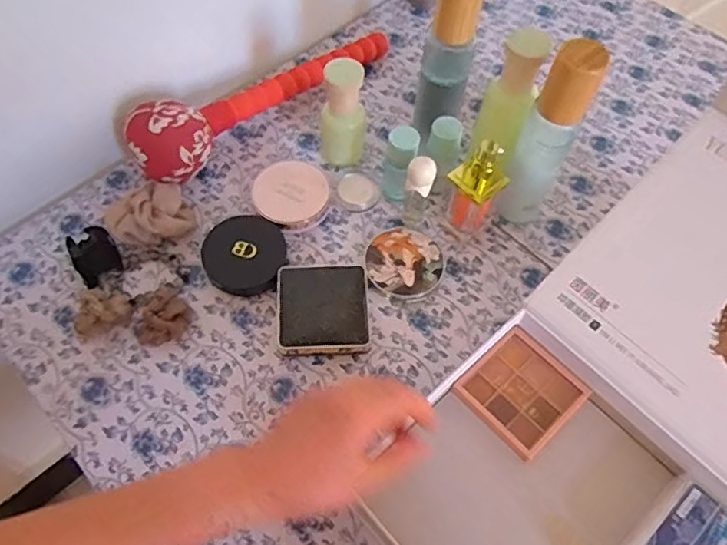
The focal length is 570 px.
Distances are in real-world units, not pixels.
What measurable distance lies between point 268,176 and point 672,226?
1.098ft

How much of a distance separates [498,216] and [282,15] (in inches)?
12.46

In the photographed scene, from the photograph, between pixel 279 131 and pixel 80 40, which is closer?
pixel 80 40

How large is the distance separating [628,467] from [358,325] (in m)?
0.224

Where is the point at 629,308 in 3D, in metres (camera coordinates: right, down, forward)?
(0.194, 0.026, 0.430)

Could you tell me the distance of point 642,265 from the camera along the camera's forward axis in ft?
1.420

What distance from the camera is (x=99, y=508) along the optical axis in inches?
11.66

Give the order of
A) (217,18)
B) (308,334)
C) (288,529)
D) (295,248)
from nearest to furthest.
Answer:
1. (288,529)
2. (308,334)
3. (295,248)
4. (217,18)

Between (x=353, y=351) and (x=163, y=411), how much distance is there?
15.7 cm

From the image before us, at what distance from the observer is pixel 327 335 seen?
0.453 m

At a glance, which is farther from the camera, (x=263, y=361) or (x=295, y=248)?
(x=295, y=248)

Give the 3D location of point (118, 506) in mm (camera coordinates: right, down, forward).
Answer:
(-130, 124, 297)

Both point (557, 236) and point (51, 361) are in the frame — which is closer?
point (51, 361)

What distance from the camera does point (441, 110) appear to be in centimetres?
50.4

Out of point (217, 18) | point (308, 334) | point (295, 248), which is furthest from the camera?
point (217, 18)

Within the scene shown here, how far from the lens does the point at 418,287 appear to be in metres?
0.493

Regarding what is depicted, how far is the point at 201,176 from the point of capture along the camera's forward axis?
55.6 centimetres

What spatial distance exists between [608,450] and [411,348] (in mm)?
162

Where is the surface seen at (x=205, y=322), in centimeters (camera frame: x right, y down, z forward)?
(-13.4, 4.2, 47.8)

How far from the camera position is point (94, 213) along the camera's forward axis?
526 mm

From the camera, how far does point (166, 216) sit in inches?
19.39

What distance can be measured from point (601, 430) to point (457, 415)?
0.107m

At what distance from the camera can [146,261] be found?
0.502m
